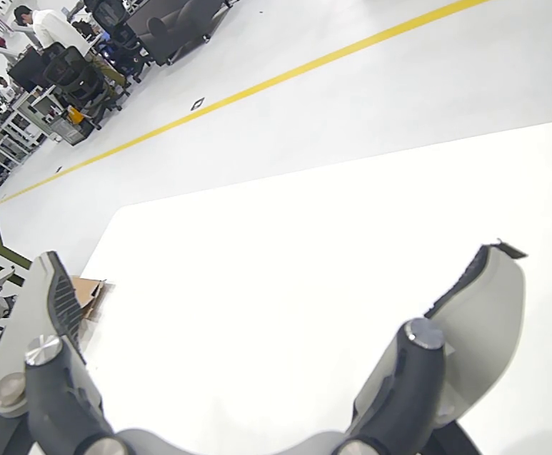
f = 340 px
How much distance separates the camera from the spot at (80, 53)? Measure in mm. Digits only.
2980
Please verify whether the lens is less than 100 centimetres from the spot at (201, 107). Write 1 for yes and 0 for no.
0
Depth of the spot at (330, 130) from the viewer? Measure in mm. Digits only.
1525
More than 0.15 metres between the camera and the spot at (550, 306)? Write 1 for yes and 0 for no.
1
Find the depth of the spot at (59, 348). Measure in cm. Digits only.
7.3
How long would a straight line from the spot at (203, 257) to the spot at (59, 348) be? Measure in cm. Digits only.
47.0
